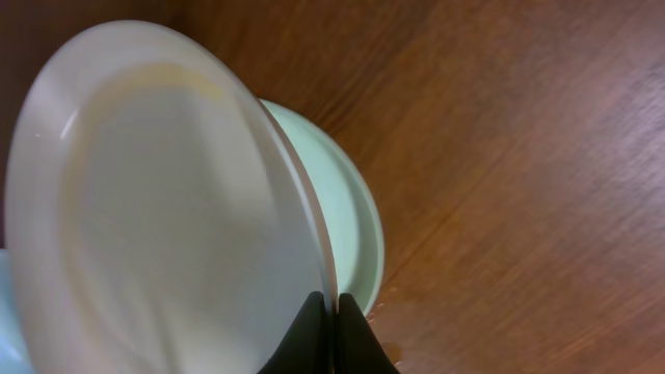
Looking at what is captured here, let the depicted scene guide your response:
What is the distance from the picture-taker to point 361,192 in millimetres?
210

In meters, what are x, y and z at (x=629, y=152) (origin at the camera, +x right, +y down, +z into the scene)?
(0.153, -0.017, 0.171)

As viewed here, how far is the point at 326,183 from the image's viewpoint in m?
0.214

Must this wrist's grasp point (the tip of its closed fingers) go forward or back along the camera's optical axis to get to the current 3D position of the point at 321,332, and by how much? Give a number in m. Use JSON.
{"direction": "back", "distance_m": 0.020}

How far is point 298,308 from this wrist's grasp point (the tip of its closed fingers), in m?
0.018

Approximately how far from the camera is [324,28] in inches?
7.62

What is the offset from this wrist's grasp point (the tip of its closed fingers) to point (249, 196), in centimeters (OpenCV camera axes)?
(-2.6, -3.1, 1.4)

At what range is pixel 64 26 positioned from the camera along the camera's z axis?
243 millimetres

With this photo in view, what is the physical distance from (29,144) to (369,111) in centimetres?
16.7

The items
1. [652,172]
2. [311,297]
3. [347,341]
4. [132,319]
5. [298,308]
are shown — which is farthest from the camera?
[652,172]

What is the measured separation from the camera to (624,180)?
17.5 cm

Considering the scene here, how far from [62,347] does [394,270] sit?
18.4cm

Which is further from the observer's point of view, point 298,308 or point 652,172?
point 652,172

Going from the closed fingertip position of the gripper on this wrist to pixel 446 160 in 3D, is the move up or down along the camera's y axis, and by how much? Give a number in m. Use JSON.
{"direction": "up", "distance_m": 0.049}

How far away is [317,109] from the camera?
0.207 meters

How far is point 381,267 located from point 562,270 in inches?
4.14

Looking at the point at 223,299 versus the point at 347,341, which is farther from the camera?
the point at 223,299

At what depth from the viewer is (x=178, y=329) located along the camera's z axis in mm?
137

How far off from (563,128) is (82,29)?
31.7 cm

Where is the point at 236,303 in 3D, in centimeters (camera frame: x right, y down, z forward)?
(-3.4, 4.3, 12.1)

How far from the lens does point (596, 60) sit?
0.164 meters

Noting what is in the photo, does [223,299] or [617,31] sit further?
[617,31]

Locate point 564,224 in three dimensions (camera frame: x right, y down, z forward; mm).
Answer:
(132, 22, 188)

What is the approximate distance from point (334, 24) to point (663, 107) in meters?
0.171

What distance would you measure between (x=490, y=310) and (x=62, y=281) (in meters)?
0.240

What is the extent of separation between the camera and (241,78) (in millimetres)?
215

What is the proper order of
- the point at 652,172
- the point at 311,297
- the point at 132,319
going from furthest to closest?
the point at 652,172 > the point at 132,319 > the point at 311,297
